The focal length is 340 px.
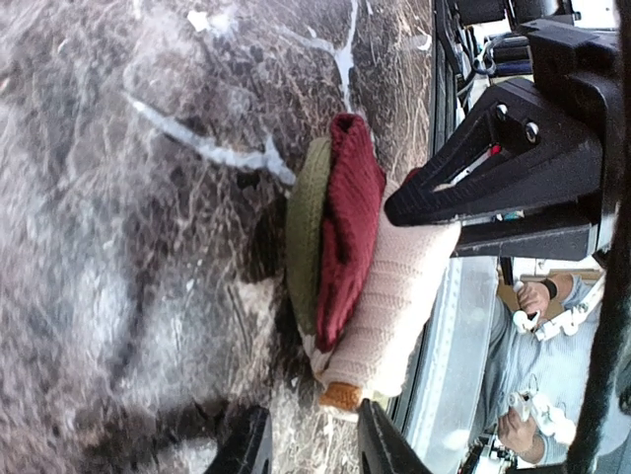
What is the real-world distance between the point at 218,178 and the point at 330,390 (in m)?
0.070

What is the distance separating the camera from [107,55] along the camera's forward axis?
0.186ft

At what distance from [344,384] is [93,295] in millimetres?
74

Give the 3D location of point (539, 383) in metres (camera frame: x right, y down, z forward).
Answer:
(0.671, 0.418, 0.757)

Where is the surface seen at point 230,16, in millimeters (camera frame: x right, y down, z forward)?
(-22, -65, 82)

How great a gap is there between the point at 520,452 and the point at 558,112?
0.964m

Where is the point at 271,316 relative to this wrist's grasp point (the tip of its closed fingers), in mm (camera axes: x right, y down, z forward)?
(-13, -28, 10)

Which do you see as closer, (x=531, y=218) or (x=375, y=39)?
(x=531, y=218)

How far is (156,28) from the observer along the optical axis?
6.5 cm

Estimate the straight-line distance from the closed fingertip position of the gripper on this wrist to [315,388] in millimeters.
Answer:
30

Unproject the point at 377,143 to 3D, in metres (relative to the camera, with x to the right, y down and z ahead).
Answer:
(0.034, -0.046, 0.157)

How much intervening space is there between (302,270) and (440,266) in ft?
0.166

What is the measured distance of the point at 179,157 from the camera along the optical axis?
0.074 meters

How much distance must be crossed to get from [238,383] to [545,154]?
0.117 m

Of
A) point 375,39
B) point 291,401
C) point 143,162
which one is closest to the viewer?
point 143,162

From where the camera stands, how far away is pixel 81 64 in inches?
2.06

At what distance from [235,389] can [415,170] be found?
0.110m

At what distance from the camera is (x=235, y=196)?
0.088m

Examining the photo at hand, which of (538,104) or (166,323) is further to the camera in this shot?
(538,104)

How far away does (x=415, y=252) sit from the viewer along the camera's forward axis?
10.9cm

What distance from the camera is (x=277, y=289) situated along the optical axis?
0.103m

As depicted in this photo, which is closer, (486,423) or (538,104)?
(538,104)

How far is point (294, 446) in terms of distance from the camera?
0.110m

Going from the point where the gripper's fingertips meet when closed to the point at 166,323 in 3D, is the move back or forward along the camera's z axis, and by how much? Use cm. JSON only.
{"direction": "back", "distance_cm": 1.9}

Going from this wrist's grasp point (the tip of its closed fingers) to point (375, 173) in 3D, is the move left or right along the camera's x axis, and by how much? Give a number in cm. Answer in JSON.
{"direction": "right", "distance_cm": 2.1}

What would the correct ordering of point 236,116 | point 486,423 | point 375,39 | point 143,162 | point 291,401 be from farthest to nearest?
point 486,423
point 375,39
point 291,401
point 236,116
point 143,162

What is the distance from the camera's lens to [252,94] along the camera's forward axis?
92 millimetres
